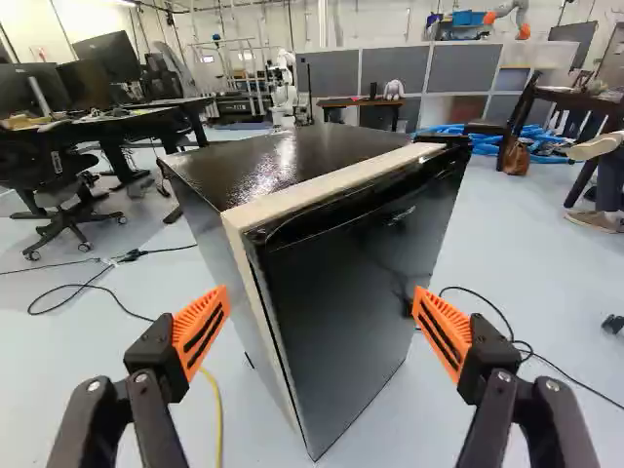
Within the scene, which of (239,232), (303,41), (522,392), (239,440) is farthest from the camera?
(303,41)

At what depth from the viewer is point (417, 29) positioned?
6.613 m

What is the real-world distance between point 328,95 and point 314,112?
28.7cm

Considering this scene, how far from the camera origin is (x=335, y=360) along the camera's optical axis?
1.457ft

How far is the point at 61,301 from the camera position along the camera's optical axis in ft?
4.026

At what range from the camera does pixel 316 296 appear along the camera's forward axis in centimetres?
31.3

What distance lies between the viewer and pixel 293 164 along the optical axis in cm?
39.1

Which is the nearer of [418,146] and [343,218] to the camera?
[343,218]

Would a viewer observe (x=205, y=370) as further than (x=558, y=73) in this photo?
No

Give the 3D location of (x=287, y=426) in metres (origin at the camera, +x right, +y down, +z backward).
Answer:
(-0.109, 0.582, -0.735)

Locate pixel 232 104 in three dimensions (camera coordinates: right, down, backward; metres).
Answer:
(-2.027, -3.170, -5.277)

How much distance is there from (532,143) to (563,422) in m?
3.852

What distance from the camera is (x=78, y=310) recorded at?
3.842 feet

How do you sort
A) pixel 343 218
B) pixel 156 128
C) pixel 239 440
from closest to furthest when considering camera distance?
pixel 343 218 < pixel 239 440 < pixel 156 128

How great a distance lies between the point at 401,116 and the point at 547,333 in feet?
10.391

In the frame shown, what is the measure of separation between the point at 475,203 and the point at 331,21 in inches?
111.81

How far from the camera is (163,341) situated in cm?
12.2

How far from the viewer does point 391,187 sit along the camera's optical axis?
33.5 centimetres

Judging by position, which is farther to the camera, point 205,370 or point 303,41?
point 303,41

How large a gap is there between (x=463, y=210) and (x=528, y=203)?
1.971 feet

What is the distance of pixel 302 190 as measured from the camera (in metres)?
0.299

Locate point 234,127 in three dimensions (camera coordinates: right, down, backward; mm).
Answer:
(-2112, -2832, -5634)

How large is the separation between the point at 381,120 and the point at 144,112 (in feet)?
8.990
